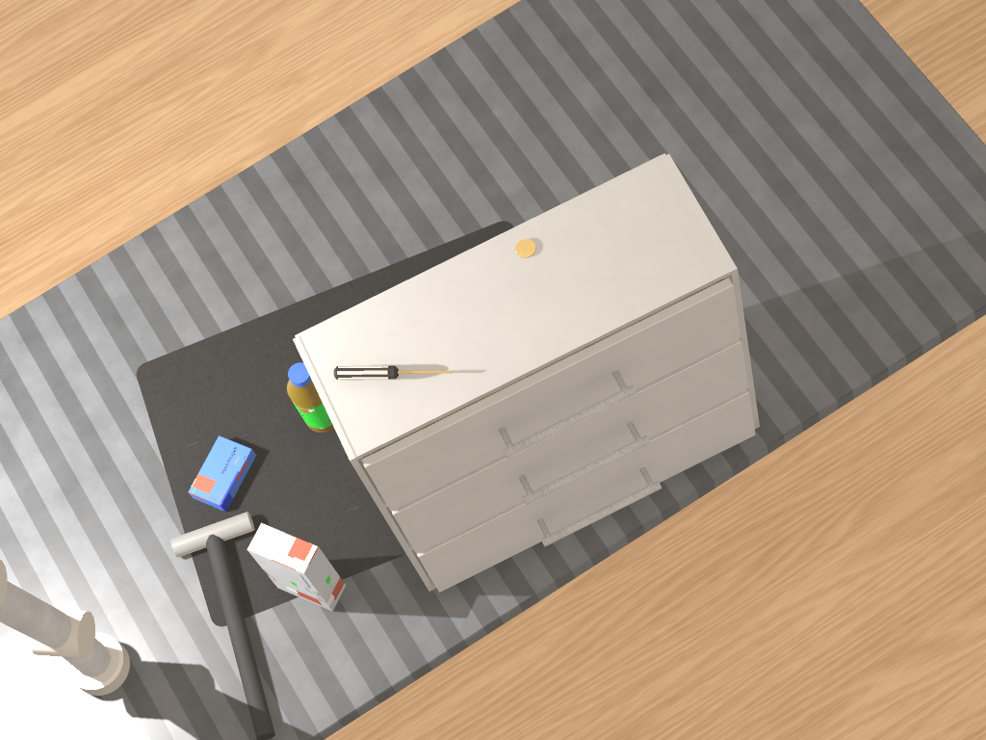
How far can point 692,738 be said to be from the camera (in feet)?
11.142

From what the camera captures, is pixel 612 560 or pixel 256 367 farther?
pixel 612 560

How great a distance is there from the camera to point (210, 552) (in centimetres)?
288.4

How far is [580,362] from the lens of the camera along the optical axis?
2.435m

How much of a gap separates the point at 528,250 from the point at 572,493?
393mm

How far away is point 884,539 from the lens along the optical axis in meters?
3.478

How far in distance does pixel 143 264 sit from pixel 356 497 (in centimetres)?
50.2

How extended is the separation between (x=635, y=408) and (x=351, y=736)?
1.118 m

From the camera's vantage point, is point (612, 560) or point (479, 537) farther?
point (612, 560)

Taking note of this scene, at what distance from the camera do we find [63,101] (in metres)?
4.102

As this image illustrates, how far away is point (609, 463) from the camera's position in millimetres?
2709

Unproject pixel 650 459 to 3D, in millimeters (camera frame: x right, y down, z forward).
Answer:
(201, 114, 2753)

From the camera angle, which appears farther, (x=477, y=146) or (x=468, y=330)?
(x=477, y=146)

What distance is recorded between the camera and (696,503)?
3556 mm

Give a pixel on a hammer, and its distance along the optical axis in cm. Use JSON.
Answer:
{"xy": [232, 609], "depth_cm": 284.3}

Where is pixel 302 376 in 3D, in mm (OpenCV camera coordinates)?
(-251, 8, 2838)

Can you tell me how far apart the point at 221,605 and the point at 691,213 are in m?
0.857

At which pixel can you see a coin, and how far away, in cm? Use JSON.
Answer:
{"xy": [526, 248], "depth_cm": 248.8}

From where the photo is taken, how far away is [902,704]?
3.363 metres
